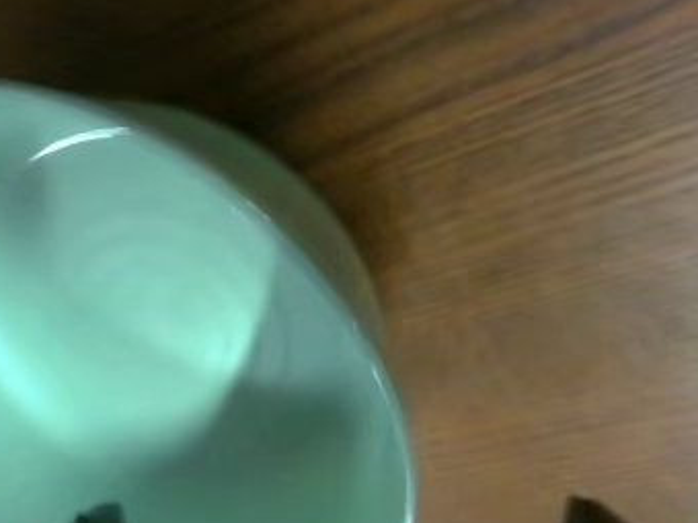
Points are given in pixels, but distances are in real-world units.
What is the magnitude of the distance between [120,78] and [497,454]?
0.110 m

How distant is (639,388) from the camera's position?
0.133 m

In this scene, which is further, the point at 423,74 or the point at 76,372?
the point at 76,372

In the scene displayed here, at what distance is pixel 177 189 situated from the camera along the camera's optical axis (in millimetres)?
131

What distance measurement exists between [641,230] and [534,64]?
36mm

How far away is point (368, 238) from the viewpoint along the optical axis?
131 millimetres

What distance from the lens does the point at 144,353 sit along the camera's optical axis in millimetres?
148

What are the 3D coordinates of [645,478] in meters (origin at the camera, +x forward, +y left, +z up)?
(0.142, -0.064, -0.047)

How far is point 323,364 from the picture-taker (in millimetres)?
140

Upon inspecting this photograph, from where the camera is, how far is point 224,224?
0.132 meters

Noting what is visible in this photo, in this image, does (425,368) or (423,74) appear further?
(425,368)

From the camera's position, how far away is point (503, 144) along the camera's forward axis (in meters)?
0.119

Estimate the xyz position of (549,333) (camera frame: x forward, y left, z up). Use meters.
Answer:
(0.132, -0.039, -0.014)

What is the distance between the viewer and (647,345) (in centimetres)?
12.9

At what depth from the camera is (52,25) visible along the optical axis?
12.5 centimetres

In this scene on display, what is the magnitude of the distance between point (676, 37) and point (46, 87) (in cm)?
11.3

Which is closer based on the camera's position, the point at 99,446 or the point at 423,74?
the point at 423,74

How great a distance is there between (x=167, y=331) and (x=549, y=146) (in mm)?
87

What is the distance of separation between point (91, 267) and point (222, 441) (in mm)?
50

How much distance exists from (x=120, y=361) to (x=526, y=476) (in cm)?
9.5

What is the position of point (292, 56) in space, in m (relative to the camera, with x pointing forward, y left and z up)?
(0.119, 0.010, 0.036)
